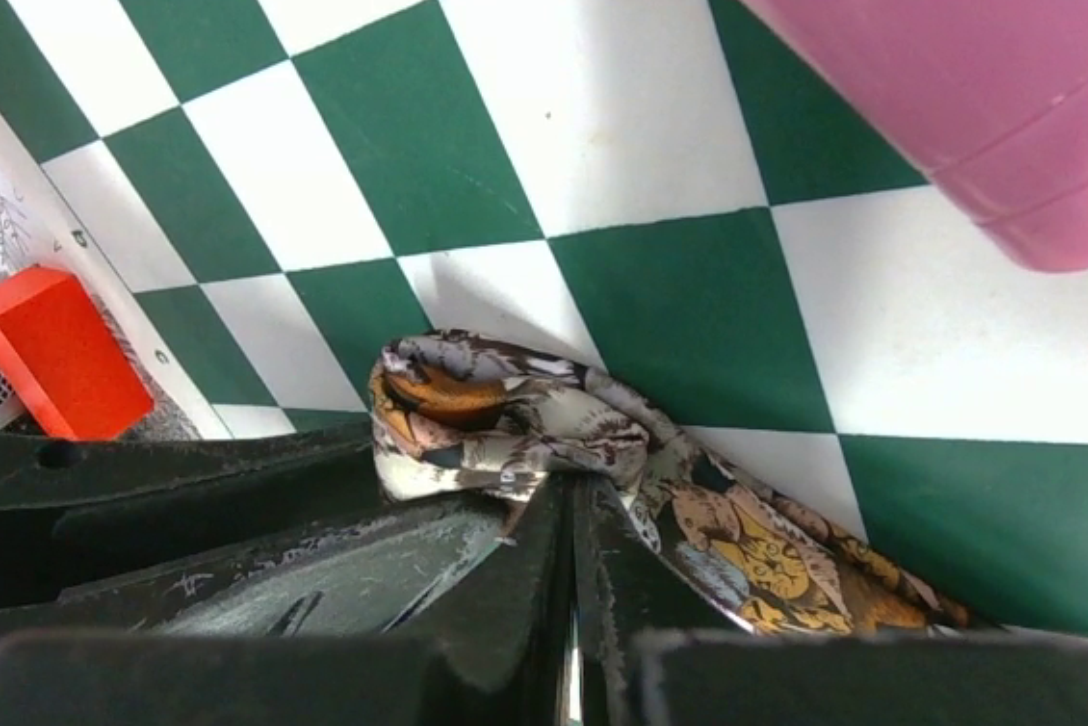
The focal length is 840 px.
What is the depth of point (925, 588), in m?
0.131
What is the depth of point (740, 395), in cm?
12.9
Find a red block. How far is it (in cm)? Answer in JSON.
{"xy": [31, 316], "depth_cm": 23.1}
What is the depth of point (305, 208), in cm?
15.8
